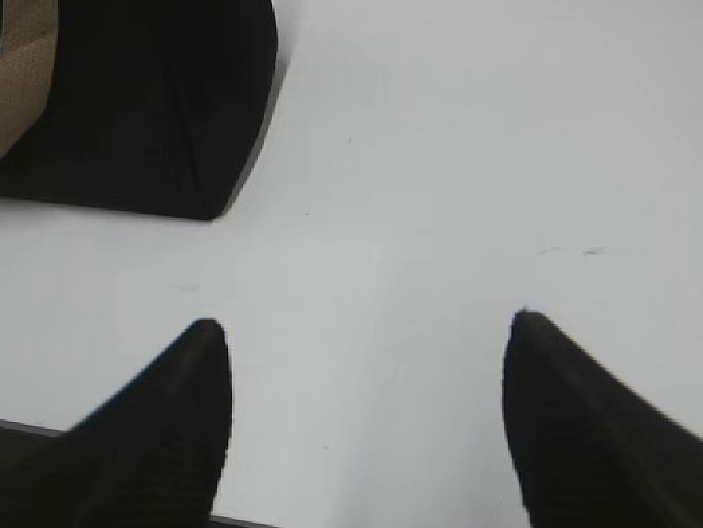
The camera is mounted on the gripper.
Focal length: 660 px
The depth of the spot at (x=401, y=442) is 34 cm.
The depth of the spot at (x=209, y=407) is 11 cm.
The depth of the spot at (x=303, y=278) is 40 cm.
The depth of the spot at (x=314, y=2) is 54 cm.
The depth of the spot at (x=275, y=499) is 33 cm.
The depth of the spot at (x=440, y=253) is 40 cm.
